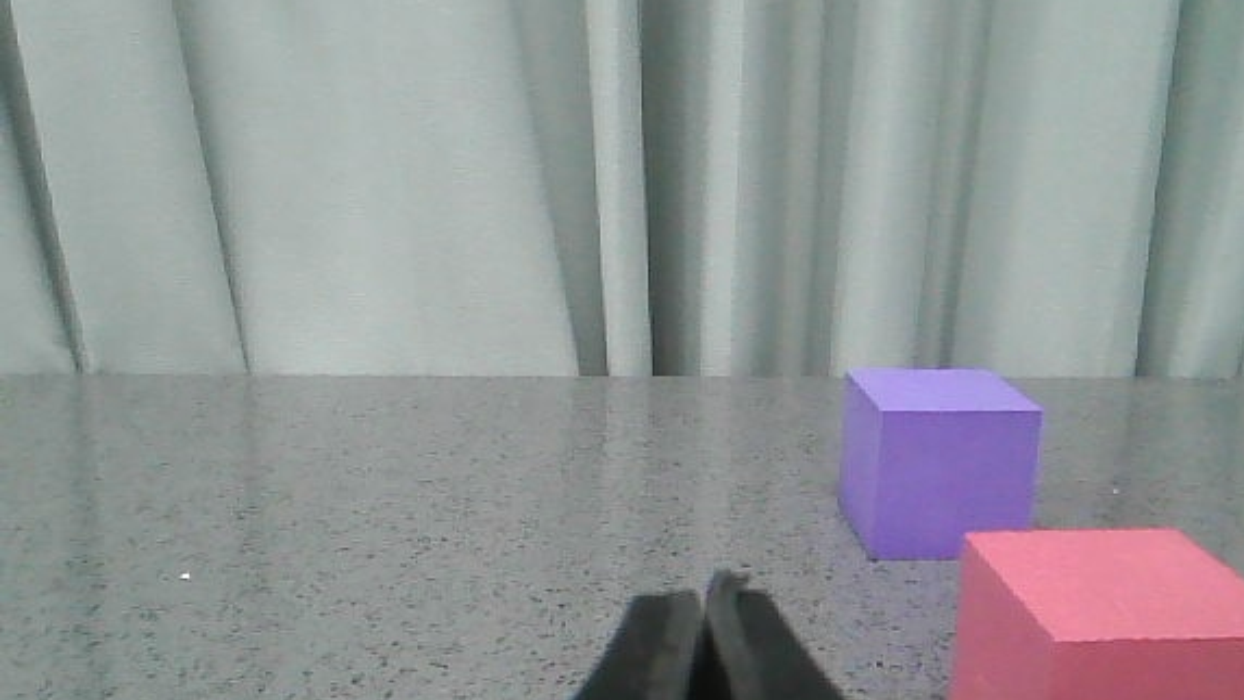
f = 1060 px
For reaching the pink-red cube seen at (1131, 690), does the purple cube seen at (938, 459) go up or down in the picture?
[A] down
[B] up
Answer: A
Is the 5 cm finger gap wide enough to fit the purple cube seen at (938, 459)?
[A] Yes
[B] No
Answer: B
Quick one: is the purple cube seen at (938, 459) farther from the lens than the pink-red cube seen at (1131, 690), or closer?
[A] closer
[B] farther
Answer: B
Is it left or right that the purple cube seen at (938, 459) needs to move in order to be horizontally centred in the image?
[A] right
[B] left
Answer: B
